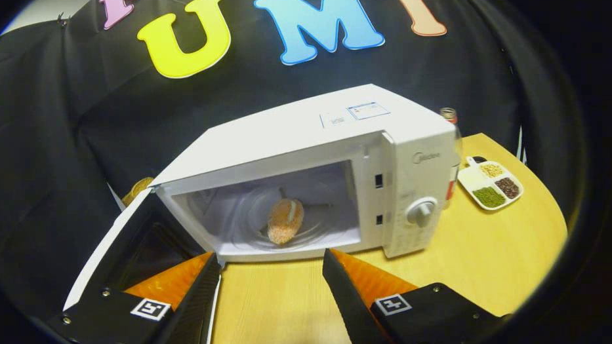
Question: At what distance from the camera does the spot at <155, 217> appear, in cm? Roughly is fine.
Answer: About 23 cm from the camera.

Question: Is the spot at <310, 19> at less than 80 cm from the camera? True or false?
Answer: True

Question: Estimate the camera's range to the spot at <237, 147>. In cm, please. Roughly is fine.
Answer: That's 29 cm.

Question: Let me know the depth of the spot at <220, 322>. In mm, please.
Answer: Roughly 252 mm from the viewpoint.

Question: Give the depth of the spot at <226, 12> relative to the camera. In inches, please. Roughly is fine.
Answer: About 16 in.

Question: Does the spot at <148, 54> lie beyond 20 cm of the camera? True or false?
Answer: True

